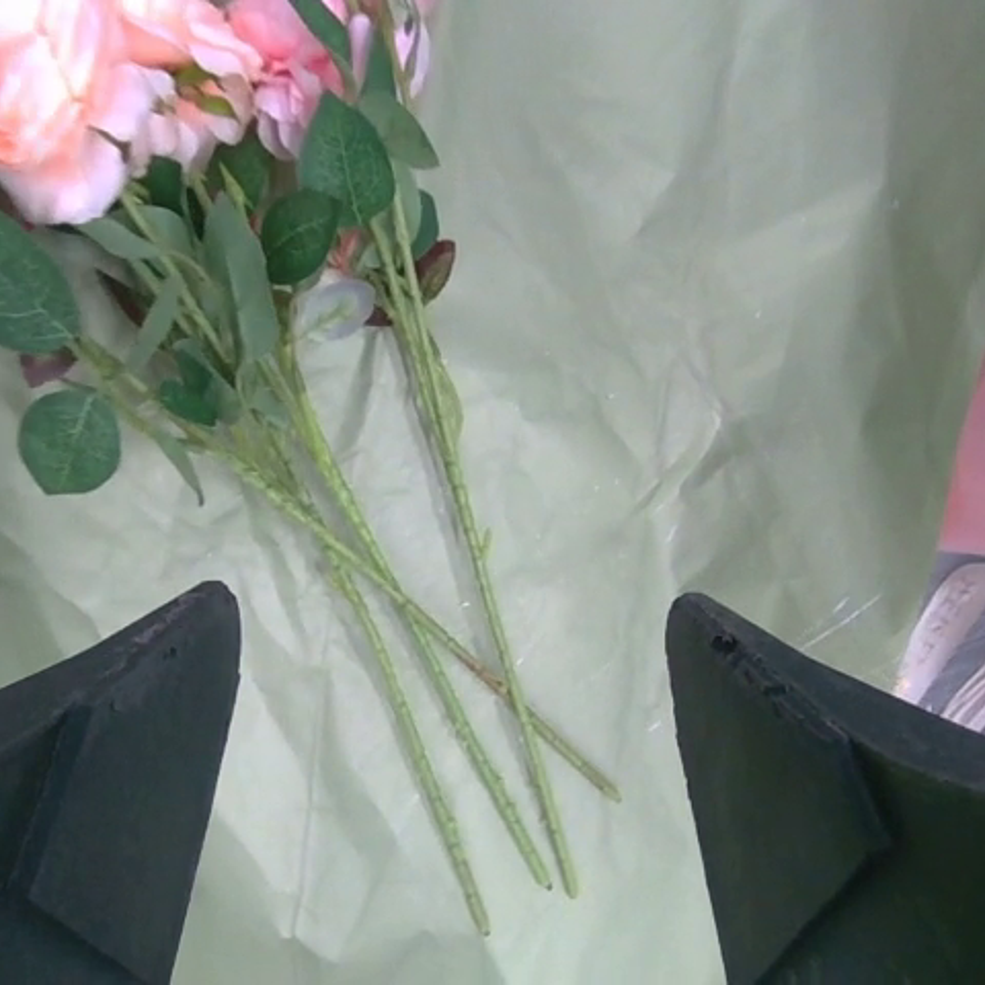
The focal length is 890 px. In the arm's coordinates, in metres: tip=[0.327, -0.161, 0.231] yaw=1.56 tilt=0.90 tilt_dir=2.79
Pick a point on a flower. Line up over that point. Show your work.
Flower: at (37, 97)
Spot straight below the gripper: (241, 522)
Gap right in the image ~ -0.067 m
Gap up in the image ~ 0.120 m
Image right, in the arm's axes = (cos(yaw), sin(yaw)) = (cos(1.56), sin(1.56)) = (0.011, 1.000)
Image up, in the arm's axes = (-sin(yaw), cos(yaw)) = (-1.000, 0.011)
Move = gap right * image right + gap up * image up = -0.067 * (0.011, 1.000) + 0.120 * (-1.000, 0.011) = (-0.121, -0.066) m
Goal = tip + move = (0.327, -0.161) + (-0.121, -0.066) = (0.206, -0.227) m
Length of the move = sqrt((-0.121)**2 + (-0.066)**2) = 0.138 m
Lined up before moving (within 0.02 m)? 0.138 >= 0.02, so no
